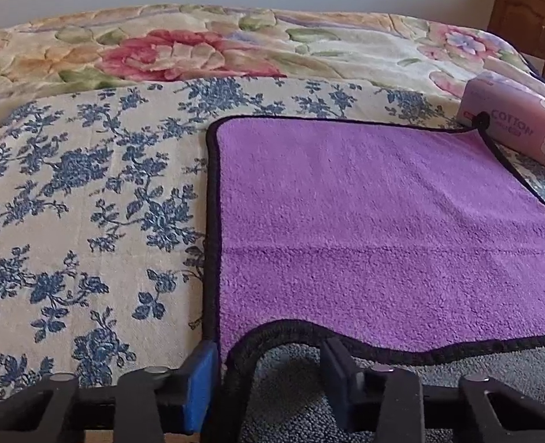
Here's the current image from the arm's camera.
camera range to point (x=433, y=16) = 158.5 cm
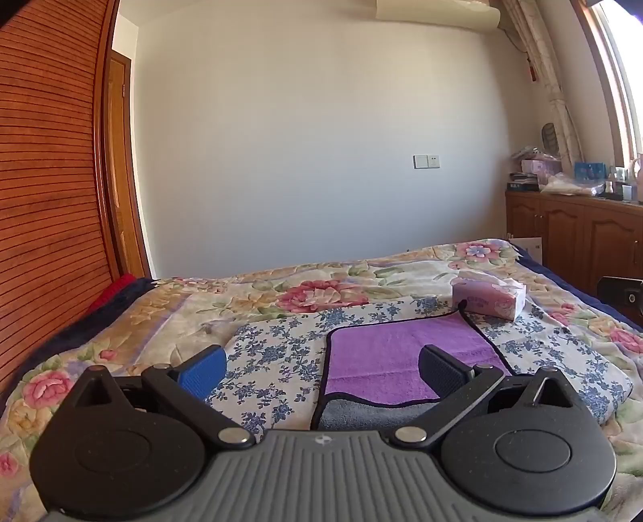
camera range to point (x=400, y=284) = 88.5 cm
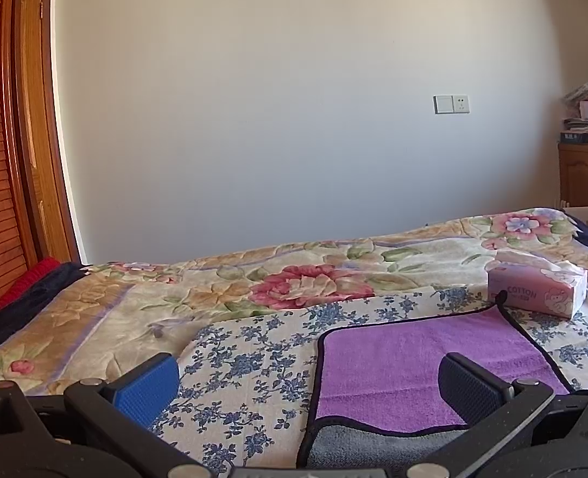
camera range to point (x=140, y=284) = 95.1 cm
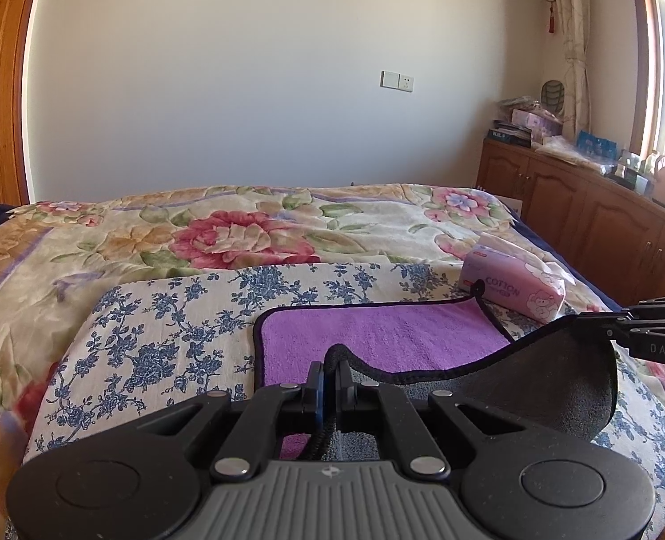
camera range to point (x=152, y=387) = 24.4 cm
